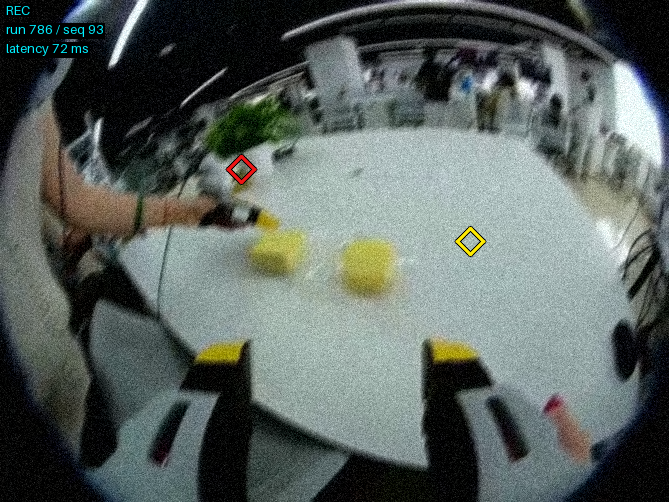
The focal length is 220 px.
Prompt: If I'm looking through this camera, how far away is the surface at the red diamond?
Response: 30.9 inches

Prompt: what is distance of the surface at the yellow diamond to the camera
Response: 12.8 inches

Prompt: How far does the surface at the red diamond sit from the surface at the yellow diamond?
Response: 32.1 inches

